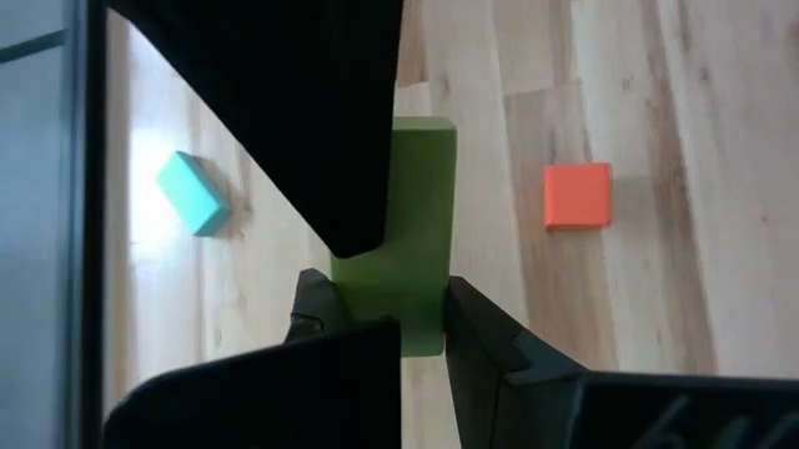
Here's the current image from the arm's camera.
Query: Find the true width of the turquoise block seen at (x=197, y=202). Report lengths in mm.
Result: 32 millimeters.
